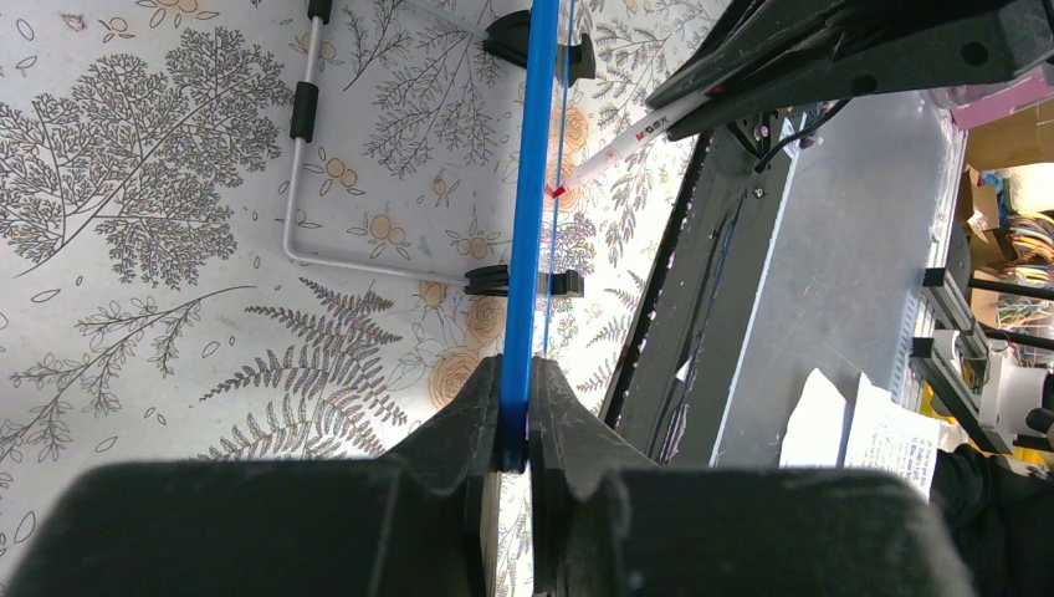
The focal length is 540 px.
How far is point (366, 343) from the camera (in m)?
0.277
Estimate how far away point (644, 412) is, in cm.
40.6
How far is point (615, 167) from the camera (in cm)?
38.9
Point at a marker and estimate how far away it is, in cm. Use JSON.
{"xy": [649, 127], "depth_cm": 23.0}
